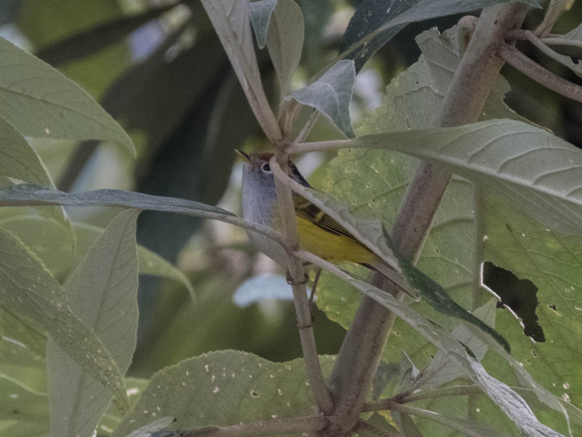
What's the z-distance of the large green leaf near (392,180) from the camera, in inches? 21.1 in
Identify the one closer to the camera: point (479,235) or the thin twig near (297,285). the thin twig near (297,285)
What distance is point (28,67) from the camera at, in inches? 19.4 in
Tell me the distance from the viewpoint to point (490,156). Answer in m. 0.427 m
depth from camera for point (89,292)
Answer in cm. 49.9 cm
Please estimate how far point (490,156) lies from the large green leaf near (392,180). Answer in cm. 11.3 cm
